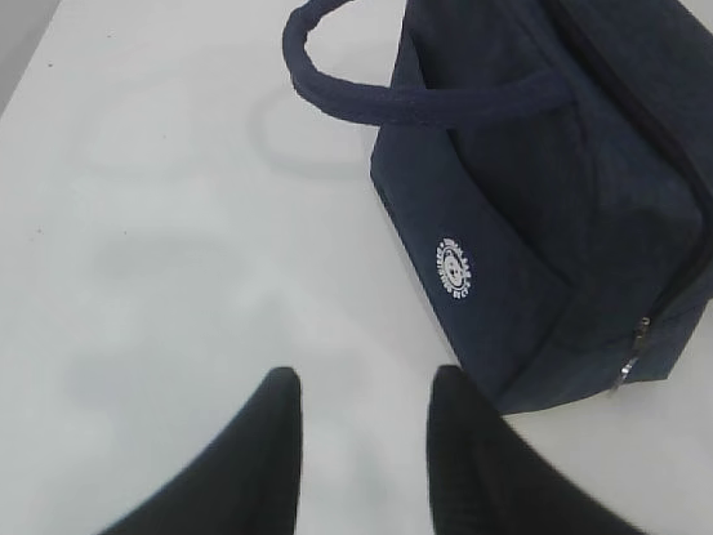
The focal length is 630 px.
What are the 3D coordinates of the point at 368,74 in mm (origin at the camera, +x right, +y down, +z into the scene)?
(10, -168, 547)

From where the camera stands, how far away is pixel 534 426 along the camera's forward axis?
1.194 ft

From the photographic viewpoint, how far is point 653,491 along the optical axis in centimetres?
34.4

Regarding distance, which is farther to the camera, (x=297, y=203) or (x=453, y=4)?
(x=297, y=203)

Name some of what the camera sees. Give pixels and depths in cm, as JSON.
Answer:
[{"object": "bag", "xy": [560, 175], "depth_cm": 26.7}]

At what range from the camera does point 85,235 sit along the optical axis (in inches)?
17.25

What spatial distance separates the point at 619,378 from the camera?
0.343 m

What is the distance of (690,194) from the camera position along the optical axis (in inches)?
10.28

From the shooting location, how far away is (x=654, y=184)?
25.7 centimetres

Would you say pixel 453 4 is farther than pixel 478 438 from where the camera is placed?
Yes

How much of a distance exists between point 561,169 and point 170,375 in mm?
249

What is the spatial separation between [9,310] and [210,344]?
131 millimetres

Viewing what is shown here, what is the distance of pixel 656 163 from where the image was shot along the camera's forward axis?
0.262 metres

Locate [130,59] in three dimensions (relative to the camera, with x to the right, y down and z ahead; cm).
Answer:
(-19.8, -18.2, 55.2)

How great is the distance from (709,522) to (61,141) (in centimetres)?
49.6

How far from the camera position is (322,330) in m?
0.397

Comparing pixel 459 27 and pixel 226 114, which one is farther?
pixel 226 114
